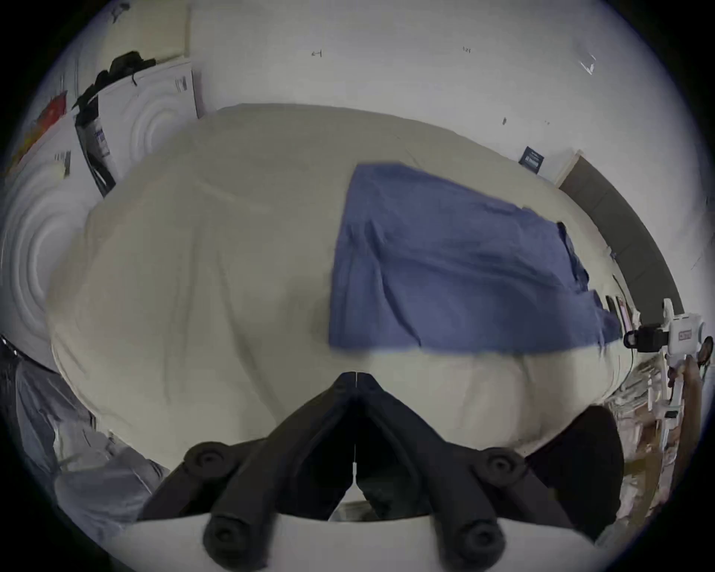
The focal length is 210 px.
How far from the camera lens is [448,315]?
0.22 metres

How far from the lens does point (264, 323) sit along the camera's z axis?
181mm

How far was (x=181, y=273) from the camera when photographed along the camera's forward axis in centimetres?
19.0

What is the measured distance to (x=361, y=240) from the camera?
25.2cm

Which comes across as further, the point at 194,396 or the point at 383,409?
the point at 194,396

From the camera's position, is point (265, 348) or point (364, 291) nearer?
point (265, 348)

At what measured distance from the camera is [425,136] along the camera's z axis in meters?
0.58

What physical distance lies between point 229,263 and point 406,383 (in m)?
0.22

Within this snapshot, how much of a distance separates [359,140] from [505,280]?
451mm

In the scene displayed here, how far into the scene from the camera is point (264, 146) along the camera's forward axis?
0.37 m

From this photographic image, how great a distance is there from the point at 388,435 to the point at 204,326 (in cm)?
19.1

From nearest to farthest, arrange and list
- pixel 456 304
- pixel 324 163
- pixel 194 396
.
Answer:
pixel 194 396 → pixel 456 304 → pixel 324 163

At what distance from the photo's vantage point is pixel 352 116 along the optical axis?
0.60 meters

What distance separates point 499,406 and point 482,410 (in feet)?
0.09

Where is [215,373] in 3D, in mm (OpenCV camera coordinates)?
(-126, 76, 148)

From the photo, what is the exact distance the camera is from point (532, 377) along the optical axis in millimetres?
193

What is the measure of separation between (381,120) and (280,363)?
84.8cm

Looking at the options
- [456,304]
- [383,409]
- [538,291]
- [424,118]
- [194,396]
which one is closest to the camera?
[383,409]

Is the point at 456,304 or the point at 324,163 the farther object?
the point at 324,163

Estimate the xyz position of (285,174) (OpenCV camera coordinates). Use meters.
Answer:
(-0.124, -0.191, 0.312)

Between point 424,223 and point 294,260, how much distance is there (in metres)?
0.19

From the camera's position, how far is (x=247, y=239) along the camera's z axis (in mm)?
229

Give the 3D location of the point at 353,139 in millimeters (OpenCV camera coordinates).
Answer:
(-10, -369, 445)
